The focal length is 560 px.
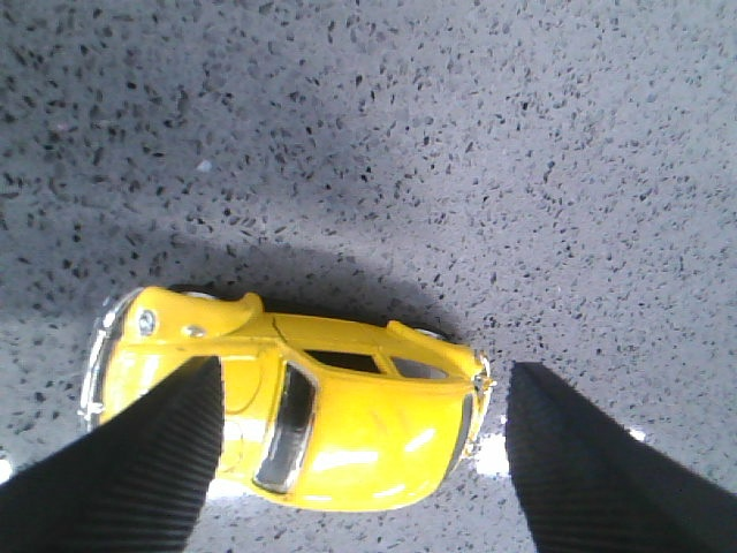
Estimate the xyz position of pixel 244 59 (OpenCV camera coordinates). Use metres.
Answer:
(-0.031, -0.049, 0.136)

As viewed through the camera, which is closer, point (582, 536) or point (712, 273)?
point (582, 536)

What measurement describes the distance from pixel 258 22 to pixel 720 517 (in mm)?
130

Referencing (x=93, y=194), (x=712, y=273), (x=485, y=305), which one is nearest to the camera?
(x=93, y=194)

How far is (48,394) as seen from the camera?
0.132 meters

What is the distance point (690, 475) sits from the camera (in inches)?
3.00

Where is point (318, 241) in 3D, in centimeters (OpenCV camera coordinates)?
(-1.5, -0.7, 15.6)

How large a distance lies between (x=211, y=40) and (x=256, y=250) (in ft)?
0.169

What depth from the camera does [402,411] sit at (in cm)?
13.6

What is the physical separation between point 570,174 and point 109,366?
153 millimetres

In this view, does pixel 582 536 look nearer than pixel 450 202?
Yes

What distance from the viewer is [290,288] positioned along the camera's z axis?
156 millimetres

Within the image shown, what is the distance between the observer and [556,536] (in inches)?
3.65

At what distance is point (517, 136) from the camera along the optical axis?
0.180 metres

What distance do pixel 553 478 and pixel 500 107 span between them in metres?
0.116

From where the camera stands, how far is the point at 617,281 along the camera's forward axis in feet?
0.714

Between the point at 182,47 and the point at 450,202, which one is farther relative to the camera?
the point at 450,202

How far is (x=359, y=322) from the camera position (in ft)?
0.554

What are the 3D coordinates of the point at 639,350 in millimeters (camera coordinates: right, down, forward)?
(109, 35, 231)

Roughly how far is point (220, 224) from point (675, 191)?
0.175 metres

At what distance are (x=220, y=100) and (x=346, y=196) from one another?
0.041 metres

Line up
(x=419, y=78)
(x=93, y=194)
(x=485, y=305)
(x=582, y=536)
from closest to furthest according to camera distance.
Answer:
(x=582, y=536), (x=93, y=194), (x=419, y=78), (x=485, y=305)

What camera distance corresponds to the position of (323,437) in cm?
12.8
